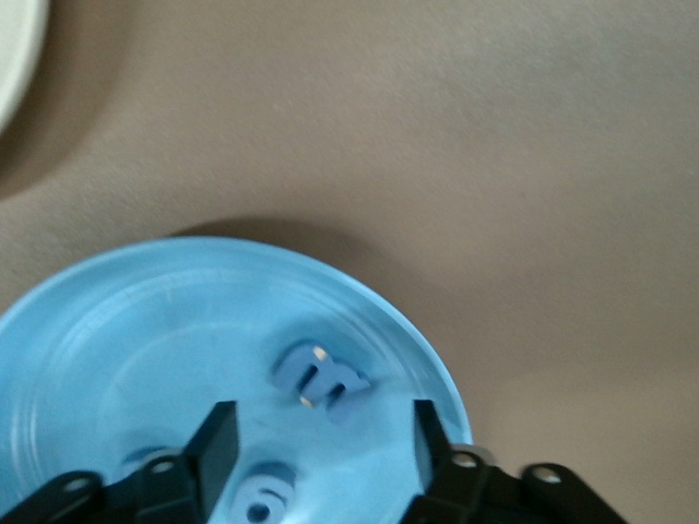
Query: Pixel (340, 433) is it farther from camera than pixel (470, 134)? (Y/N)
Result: Y.
